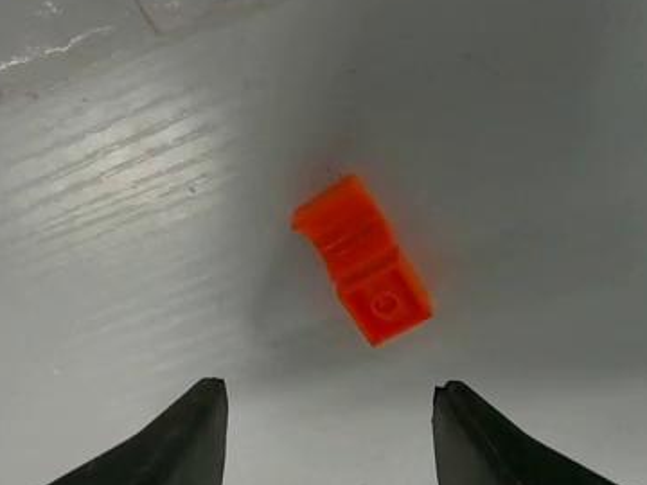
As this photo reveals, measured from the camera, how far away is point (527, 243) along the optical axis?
6.00 inches

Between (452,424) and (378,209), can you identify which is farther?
(378,209)

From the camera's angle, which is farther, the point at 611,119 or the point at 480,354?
the point at 480,354

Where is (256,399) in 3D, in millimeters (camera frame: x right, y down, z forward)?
(-16, 38, 170)

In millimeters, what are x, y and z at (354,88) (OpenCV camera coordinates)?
(6, -30, 141)

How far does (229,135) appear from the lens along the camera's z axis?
0.476 feet

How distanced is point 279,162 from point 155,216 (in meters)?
0.029

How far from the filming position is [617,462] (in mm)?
175

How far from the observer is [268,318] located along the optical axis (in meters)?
0.161

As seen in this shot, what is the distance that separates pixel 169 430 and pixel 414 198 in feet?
0.227

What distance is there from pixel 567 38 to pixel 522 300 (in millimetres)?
56

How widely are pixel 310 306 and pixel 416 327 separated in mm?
25

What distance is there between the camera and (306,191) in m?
0.149

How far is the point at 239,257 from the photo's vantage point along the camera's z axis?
0.156m

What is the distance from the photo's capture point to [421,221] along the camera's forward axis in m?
0.151

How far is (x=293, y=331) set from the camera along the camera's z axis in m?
0.162

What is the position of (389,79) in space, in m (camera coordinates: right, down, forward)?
(0.013, -0.031, 0.140)

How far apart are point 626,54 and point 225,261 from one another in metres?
0.091

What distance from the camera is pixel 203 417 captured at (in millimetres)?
123

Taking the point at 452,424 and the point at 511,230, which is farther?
the point at 511,230

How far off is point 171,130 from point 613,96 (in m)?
0.088
